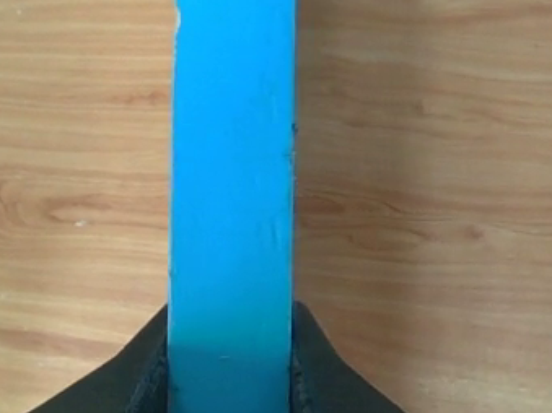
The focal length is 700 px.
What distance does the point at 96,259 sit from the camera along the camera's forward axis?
1.566 ft

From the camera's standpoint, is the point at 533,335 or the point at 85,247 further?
the point at 85,247

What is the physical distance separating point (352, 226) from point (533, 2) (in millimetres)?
172

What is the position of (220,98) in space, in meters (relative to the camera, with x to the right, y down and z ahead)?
(-0.009, -0.017, 0.113)

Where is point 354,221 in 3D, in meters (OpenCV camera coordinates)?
(0.048, 0.010, 0.437)

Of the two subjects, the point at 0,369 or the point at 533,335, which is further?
the point at 0,369

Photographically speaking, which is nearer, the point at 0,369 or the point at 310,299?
the point at 310,299

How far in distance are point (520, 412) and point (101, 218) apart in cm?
29.4

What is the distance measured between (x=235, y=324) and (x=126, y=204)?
1.234 feet

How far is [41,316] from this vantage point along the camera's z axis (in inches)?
19.06

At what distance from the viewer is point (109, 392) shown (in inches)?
3.66

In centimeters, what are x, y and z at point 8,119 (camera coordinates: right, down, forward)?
(-19.2, -6.3, 50.2)

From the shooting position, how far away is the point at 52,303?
0.48 metres

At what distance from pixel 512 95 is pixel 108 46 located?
26.9 cm

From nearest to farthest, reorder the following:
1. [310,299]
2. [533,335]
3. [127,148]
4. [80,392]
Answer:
[80,392]
[533,335]
[310,299]
[127,148]

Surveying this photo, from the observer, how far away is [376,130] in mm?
438

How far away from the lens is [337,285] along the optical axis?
43.6cm

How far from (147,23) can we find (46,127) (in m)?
0.10

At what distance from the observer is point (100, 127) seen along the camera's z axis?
19.03 inches

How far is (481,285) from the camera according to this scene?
0.42 metres

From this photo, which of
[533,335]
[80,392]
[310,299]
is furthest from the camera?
[310,299]

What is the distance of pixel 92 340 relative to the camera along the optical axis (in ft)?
1.56

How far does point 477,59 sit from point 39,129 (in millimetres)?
299
